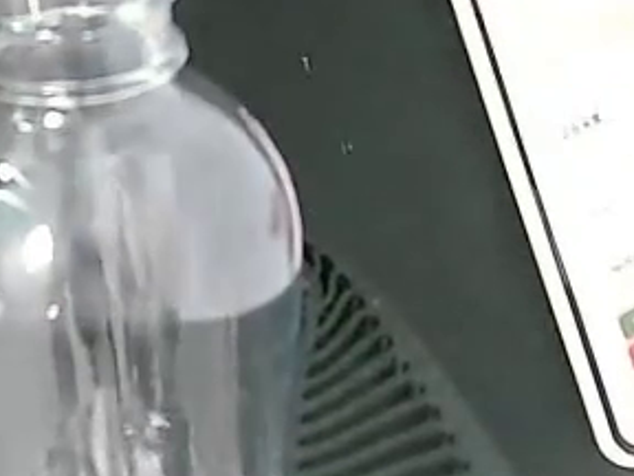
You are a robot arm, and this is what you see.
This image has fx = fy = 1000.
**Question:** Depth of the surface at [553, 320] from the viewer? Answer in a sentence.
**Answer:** The range from the camera to the surface at [553, 320] is 28.6cm.

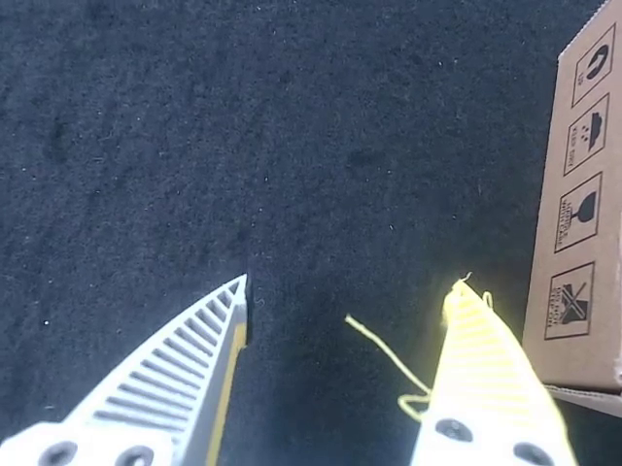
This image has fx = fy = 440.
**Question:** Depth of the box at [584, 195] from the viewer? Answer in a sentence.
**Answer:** The range from the camera to the box at [584, 195] is 15.4cm.

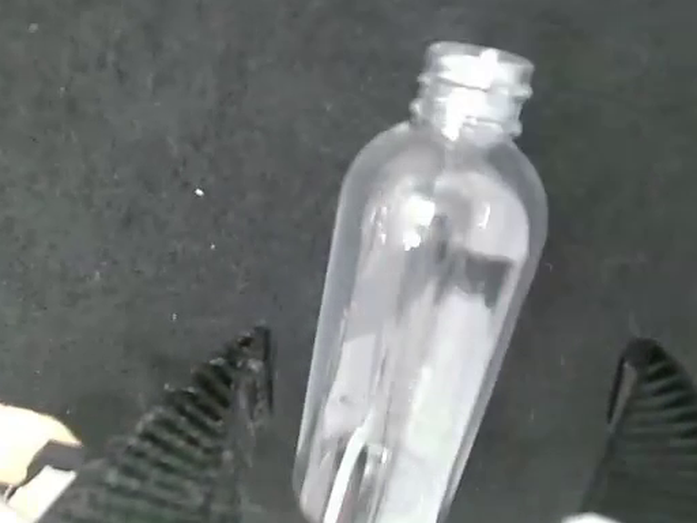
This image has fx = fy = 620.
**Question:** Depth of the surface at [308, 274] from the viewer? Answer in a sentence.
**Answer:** The range from the camera to the surface at [308, 274] is 16.0cm.

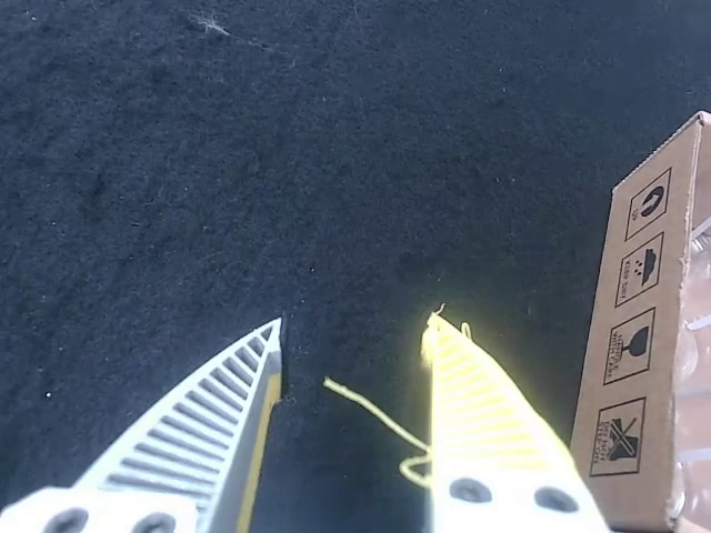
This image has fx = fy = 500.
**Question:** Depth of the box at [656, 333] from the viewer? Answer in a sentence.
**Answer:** The range from the camera to the box at [656, 333] is 16.2cm.

